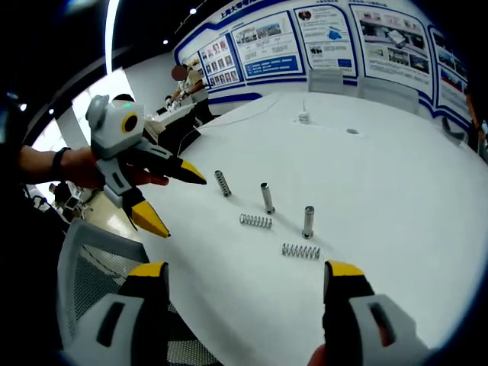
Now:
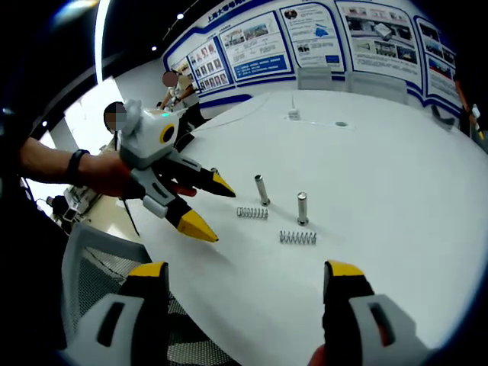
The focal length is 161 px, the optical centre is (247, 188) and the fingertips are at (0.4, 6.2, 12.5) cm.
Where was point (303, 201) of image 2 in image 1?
[310, 215]
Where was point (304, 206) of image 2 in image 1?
[311, 219]
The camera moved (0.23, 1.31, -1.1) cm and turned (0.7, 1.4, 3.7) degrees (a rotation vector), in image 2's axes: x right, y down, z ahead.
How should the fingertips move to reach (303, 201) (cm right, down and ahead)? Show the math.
In image 1: (310, 215)
Lens distortion: small
Corrected for the turn = (310, 215) rotated by (-0.7, -1.4, -3.7) degrees = (307, 213)
Disparity in y = 213 - 201 = 12 px
Pixels from centre = 213 - 188 = 25 px
Depth = (focal length * move down - pixels from centre * move ahead) / disparity = (161 * 1.31 - 25 * (-1.1)) / 12 = (210.91 - (-27.5)) / 12 = 238.41 / 12 = 19.9 cm
Right of the camera ≈ 7.2 cm
Down from the camera ≈ 1.7 cm
Offset = (right, down, depth) - fingertips = (7.2, 1.7, 19.9) - (0.4, 6.2, 12.5) = (6.8, -4.5, 7.4) cm
Between the fingers? no
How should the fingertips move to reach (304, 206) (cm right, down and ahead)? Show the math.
In image 1: (311, 219)
Lens distortion: too large to triangulate
Depth ≈ 19.9 cm
Right of the camera ≈ 7.5 cm
Down from the camera ≈ 2.3 cm
Offset = (right, down, depth) - fingertips = (7.5, 2.3, 19.9) - (0.4, 6.2, 12.5) = (7.1, -3.9, 7.4) cm
Between the fingers? no
